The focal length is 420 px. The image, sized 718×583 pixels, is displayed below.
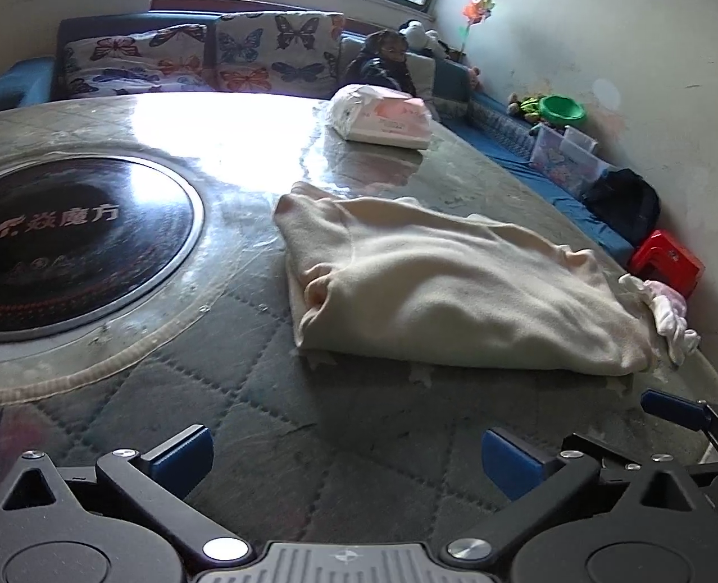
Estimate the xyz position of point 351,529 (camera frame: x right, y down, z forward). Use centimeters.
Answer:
(-0.2, 9.5, 14.8)

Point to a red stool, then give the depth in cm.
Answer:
(669, 260), 143.8 cm

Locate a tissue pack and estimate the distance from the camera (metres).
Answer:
[382, 116], 0.498 metres

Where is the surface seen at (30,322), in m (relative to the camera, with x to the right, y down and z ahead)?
(-0.179, 0.013, 0.176)

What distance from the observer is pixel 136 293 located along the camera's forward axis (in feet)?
0.702

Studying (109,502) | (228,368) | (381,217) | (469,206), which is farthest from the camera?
(469,206)

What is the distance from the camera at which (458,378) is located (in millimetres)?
232

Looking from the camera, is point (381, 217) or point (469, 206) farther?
point (469, 206)

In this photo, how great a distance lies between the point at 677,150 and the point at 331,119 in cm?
195.9

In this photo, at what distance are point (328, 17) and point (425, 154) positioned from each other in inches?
63.86

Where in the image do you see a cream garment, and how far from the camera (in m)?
[458,293], 0.251 m

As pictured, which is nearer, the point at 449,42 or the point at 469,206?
the point at 469,206

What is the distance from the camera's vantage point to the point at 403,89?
182.1cm

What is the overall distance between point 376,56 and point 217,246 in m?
1.886

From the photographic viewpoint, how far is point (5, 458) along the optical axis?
0.116 m

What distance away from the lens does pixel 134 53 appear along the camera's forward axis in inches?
51.56

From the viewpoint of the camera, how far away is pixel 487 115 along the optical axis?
7.432 ft

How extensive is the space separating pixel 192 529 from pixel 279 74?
77.01 inches

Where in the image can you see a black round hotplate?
(54,243)

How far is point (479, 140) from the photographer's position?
209.4cm

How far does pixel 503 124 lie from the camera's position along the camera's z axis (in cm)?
217.3
